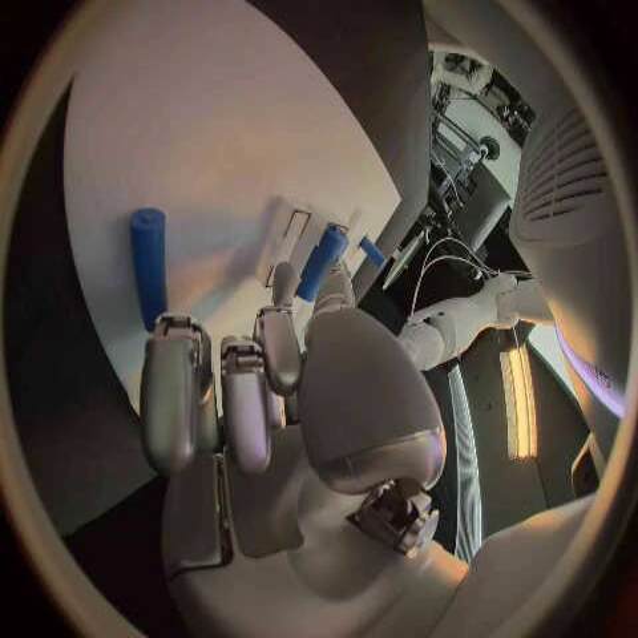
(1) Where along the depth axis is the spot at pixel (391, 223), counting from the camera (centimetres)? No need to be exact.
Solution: 34 cm.
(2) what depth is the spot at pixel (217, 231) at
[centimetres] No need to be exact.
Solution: It's about 9 cm away.
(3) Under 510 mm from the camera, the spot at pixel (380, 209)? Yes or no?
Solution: Yes.
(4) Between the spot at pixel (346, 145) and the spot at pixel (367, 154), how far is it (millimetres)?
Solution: About 37 mm.
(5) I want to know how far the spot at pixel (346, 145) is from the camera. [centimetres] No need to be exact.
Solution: 11 cm, roughly.
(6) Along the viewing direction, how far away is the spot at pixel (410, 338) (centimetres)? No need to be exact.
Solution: 34 cm, roughly.
